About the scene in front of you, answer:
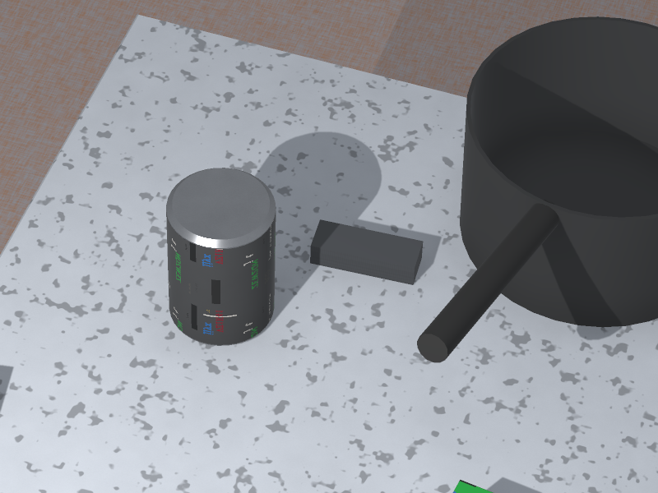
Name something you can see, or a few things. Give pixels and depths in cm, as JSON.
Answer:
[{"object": "can", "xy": [221, 255], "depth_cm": 169.7}]

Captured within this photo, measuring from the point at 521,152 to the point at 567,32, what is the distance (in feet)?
0.350

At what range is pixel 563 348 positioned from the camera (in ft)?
5.835

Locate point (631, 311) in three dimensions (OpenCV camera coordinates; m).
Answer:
(0.212, 0.046, 1.783)

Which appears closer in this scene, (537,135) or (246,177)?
(246,177)

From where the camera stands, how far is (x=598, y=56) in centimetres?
186.2

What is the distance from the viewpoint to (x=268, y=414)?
1.733m

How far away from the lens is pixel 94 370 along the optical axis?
1.754 m

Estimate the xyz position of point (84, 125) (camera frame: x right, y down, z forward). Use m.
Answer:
(-0.184, -0.091, 1.912)

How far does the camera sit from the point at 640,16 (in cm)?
334.6

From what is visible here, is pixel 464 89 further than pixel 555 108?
Yes

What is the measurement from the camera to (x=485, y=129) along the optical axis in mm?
1857

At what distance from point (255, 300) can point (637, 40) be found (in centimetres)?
34.7

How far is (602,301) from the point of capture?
1.771 meters

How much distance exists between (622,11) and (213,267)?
173.9 centimetres

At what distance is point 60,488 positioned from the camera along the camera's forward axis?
1.687 m

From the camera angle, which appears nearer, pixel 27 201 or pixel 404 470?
pixel 404 470

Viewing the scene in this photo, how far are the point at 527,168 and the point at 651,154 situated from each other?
0.312 feet
